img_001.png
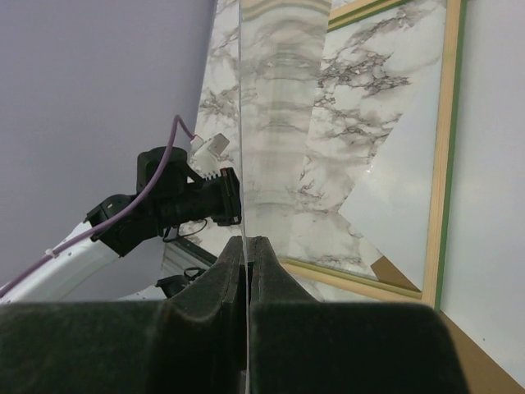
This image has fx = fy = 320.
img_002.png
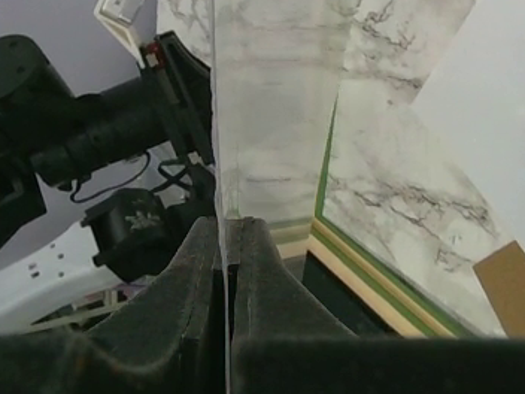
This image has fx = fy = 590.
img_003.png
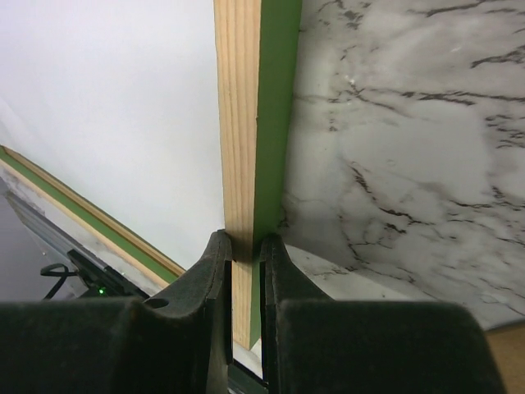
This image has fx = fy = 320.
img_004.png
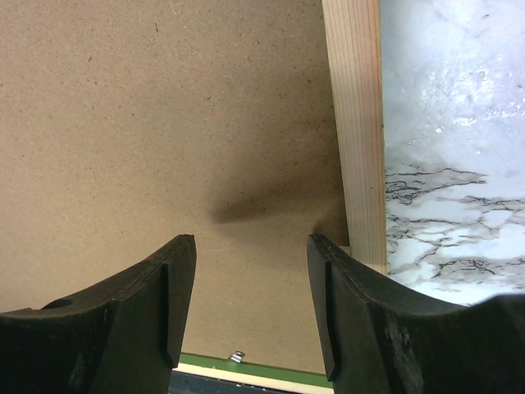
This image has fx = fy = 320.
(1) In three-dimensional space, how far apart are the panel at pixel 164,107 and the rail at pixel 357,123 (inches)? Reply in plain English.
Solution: The panel at pixel 164,107 and the rail at pixel 357,123 are 3.3 inches apart.
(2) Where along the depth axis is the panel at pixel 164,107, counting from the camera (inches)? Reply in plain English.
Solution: The panel at pixel 164,107 has a depth from the camera of 5.6 inches.
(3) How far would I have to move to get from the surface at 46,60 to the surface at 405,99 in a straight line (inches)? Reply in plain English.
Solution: In the real scene, the surface at 46,60 and the surface at 405,99 are separated by 6.1 inches, point to point.
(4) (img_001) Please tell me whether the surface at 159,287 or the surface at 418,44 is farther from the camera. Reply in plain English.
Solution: Of the surface at 159,287 and the surface at 418,44, the one farther from the camera is the surface at 159,287.
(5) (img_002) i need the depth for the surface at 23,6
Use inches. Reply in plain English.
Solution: Looking through the camera, the surface at 23,6 is about 27.7 inches away.
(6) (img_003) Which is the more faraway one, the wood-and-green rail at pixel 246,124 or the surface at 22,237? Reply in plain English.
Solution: For the wood-and-green rail at pixel 246,124 versus the surface at 22,237, the deeper object is the surface at 22,237.
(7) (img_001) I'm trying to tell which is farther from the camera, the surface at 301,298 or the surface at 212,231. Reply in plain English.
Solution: Of the surface at 301,298 and the surface at 212,231, the more distant from the viewpoint is the surface at 212,231.
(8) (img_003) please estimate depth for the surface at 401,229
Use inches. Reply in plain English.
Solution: In camera coordinates, the surface at 401,229 has a depth of 4.4 inches.
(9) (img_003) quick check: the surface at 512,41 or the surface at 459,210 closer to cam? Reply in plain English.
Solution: Of the surface at 512,41 and the surface at 459,210, the lower depth value goes to the surface at 512,41.
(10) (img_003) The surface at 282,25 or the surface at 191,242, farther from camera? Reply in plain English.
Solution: In terms of distance to the camera, between the surface at 282,25 and the surface at 191,242 the larger belongs to the surface at 191,242.
